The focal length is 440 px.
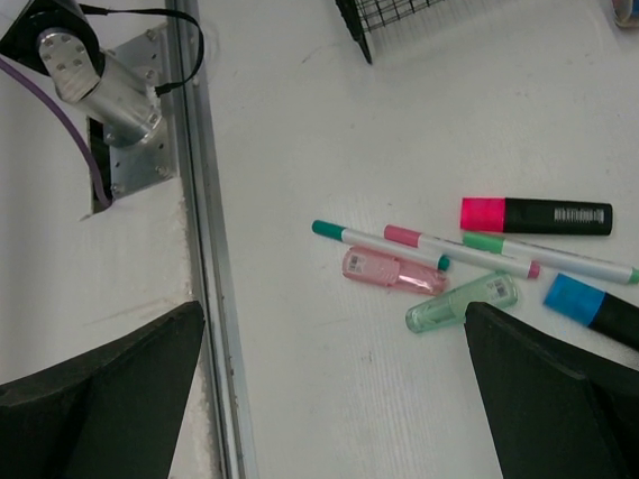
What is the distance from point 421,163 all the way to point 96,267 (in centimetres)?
35.7

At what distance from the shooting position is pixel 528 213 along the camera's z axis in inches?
12.51

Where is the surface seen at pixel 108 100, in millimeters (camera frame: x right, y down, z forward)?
(-206, -136, 439)

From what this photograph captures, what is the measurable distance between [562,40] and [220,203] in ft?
1.101

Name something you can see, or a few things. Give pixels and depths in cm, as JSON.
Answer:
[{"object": "blue highlighter", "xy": [613, 314], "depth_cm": 28.3}, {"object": "pink highlighter", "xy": [535, 214], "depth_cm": 31.6}, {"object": "teal pen", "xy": [377, 245], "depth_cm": 36.4}]

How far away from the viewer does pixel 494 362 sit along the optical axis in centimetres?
11.9

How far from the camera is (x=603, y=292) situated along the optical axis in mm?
290

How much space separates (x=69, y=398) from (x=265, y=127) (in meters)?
0.393

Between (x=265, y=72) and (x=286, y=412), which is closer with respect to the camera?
(x=286, y=412)

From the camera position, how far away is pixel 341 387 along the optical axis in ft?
1.165

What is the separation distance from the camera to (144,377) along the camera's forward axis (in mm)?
106

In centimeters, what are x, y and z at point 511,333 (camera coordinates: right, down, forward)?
(4.8, 2.4, 10.8)

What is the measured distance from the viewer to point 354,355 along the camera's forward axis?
357mm

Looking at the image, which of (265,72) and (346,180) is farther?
(265,72)

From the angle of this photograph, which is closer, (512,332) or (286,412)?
(512,332)

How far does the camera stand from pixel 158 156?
476 mm

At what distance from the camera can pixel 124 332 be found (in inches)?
17.53

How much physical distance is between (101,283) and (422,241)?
0.338 m
